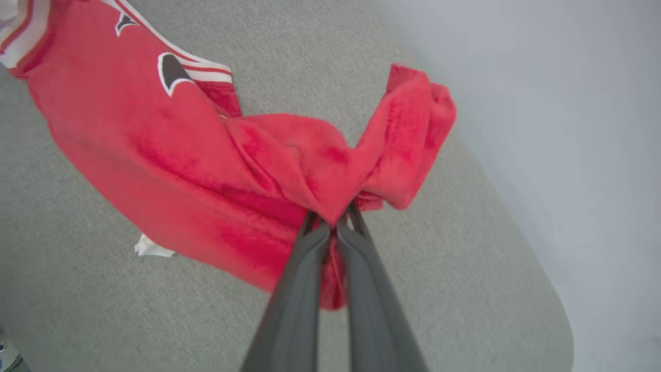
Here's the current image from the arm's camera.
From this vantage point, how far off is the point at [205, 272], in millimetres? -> 221
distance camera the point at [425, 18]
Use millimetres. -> 434
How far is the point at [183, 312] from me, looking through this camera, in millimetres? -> 214
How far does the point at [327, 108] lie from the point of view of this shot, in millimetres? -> 277
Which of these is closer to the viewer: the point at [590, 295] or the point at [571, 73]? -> point at [571, 73]
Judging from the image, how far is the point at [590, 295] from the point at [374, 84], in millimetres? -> 572
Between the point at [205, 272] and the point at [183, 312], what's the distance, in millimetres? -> 38
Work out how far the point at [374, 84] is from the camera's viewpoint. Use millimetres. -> 307
